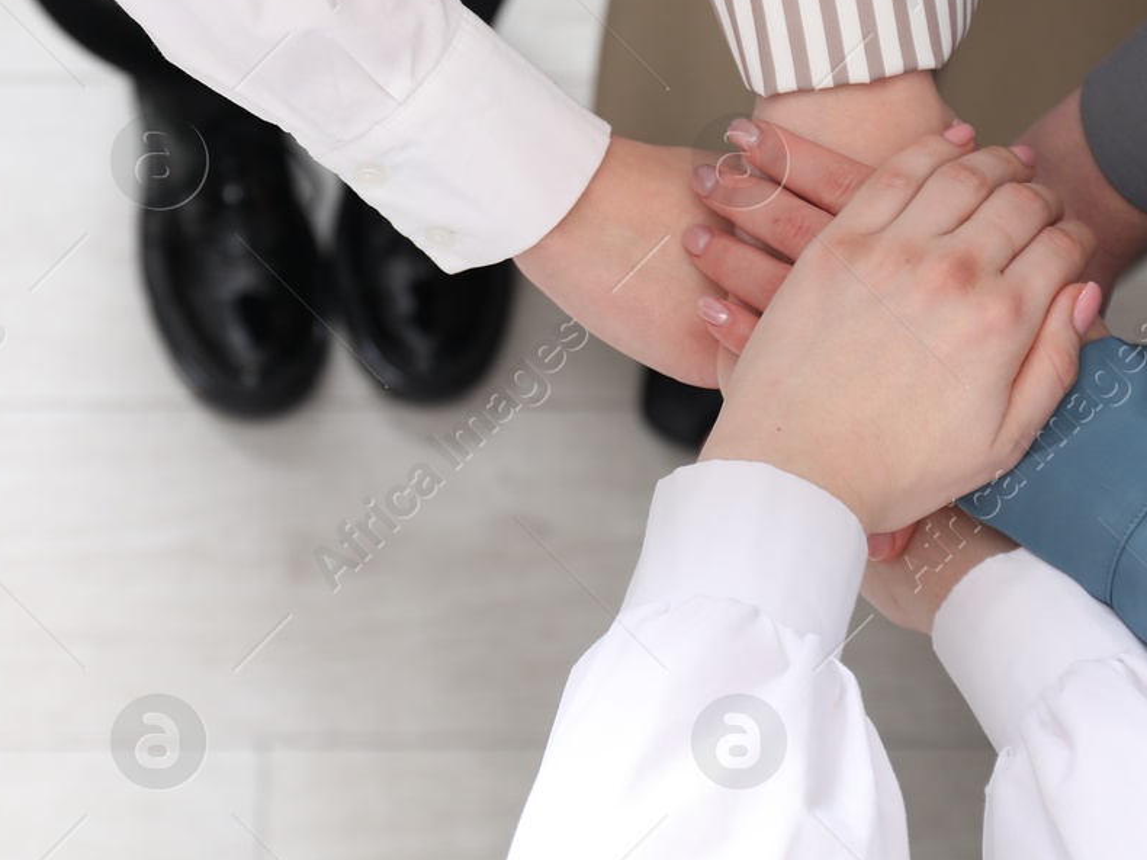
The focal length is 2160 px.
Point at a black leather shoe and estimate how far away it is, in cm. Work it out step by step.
Pixel: (228, 257)
Edge pixels: (163, 87), (270, 413)
Size in pixels = √((270 - 163)² + (413 - 87)²) = 343 px
True size ≈ 22.0 cm
Depth = focal length · true size / size in pixels = 2160 · 22.0 / 343 = 138.5 cm
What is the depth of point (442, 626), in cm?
137.6
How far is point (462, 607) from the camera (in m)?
1.381
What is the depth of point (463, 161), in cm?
96.9
